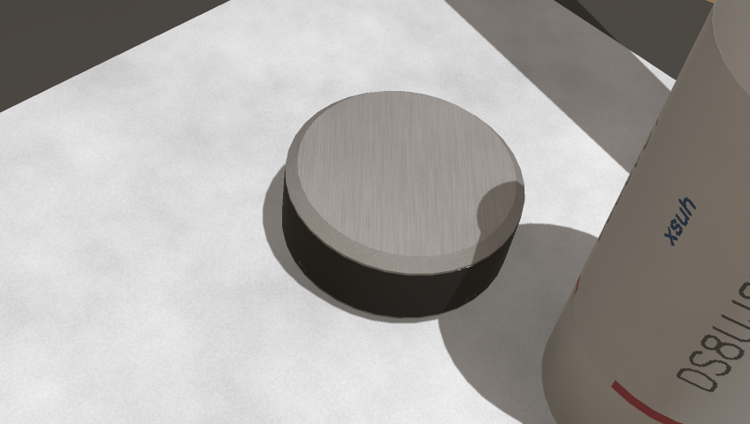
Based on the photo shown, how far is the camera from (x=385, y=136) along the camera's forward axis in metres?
0.335

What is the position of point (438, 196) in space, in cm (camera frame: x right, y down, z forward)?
(2.2, -0.5, 32.0)

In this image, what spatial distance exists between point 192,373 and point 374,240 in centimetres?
7.4

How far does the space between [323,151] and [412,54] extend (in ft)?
0.359

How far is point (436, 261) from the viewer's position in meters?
0.304

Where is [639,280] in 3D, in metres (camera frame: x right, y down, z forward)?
(0.070, 0.018, 0.247)

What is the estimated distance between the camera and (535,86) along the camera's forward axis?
414 mm

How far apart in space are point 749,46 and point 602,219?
0.182m

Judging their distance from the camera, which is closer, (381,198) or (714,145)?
(714,145)

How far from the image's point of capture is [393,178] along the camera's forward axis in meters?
0.323

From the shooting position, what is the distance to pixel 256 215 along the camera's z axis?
1.148 feet

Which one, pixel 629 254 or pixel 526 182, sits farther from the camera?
pixel 526 182

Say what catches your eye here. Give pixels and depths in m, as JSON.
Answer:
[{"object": "can", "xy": [400, 203], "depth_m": 0.316}]

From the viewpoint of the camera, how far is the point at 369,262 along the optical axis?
303mm

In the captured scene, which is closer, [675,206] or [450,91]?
[675,206]

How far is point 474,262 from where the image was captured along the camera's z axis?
309 millimetres

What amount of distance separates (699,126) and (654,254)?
40 millimetres

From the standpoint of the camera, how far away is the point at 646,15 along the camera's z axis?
45.9 centimetres
